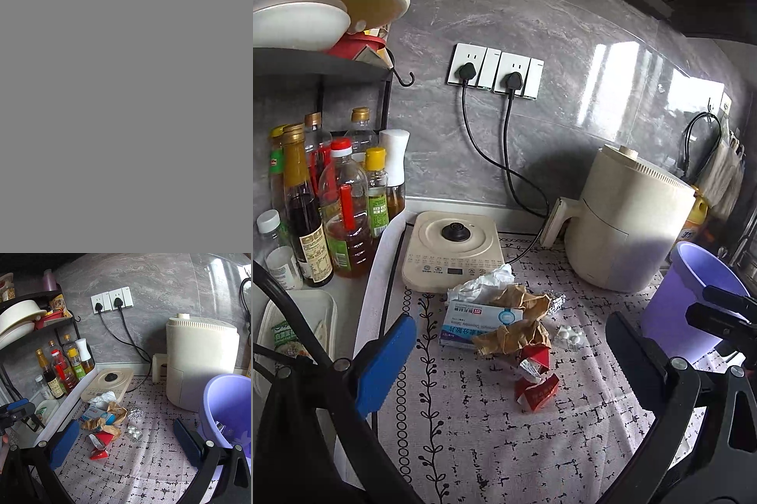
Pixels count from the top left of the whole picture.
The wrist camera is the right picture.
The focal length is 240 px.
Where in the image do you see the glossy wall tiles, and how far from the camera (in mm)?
[681,86], 390 mm

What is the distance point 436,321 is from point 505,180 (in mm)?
336

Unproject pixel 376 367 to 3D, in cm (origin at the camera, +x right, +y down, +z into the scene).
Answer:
(-4.7, 4.2, 7.1)

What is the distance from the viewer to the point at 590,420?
231 millimetres

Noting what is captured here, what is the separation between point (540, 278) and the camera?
0.45m

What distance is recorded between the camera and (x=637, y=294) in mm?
465

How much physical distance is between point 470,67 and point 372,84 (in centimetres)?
19.0

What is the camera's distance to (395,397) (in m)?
0.21

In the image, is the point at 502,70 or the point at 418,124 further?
the point at 418,124

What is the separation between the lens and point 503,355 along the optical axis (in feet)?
0.98

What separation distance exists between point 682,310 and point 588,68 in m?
0.49

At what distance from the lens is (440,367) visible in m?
0.26

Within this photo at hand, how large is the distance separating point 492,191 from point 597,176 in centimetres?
22.9

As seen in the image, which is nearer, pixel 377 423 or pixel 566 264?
pixel 377 423

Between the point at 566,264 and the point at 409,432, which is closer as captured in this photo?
the point at 409,432

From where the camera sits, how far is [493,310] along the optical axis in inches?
12.60

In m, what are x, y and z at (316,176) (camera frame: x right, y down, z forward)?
(-0.320, -0.126, 0.294)

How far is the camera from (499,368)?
0.924ft
